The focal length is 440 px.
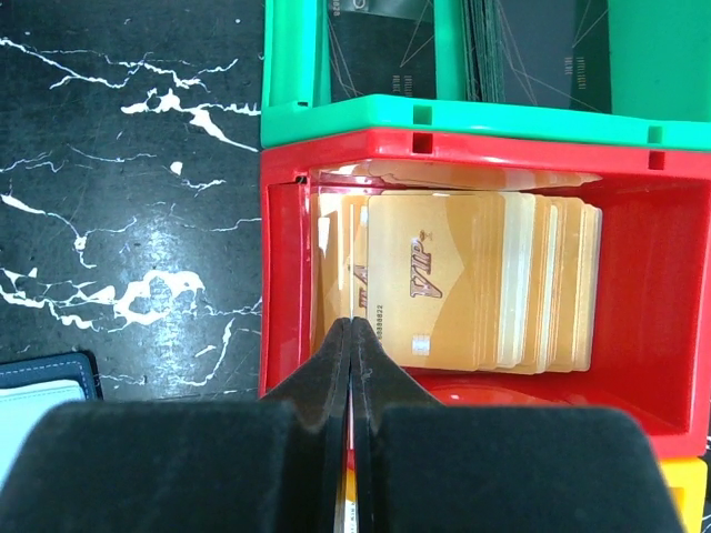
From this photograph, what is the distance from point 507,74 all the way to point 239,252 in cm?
15.2

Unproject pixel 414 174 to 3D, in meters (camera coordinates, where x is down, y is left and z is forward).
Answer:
(-0.039, -0.024, 0.178)

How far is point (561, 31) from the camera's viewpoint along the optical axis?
0.200m

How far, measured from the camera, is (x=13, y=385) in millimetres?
200

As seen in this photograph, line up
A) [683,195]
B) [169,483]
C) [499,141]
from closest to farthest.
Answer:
[169,483] → [499,141] → [683,195]

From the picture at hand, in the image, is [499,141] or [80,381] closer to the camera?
[499,141]

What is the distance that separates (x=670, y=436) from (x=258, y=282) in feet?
0.623

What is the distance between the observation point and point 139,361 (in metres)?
0.214

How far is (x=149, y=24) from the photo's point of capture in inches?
7.96

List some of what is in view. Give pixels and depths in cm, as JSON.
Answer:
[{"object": "red bin", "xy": [284, 278], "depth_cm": 18.2}, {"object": "card holder", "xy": [40, 389], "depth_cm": 20.0}, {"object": "green bin", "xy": [443, 111], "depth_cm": 14.6}]

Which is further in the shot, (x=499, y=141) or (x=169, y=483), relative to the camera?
(x=499, y=141)

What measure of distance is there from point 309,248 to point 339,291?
1.93 inches

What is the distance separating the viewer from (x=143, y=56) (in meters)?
0.203

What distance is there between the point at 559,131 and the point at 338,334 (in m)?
0.106

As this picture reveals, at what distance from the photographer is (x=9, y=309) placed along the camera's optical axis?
0.204 m

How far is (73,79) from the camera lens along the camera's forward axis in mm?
200

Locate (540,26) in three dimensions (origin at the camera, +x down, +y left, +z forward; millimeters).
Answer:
(-113, -85, 198)

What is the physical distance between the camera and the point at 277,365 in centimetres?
18.6
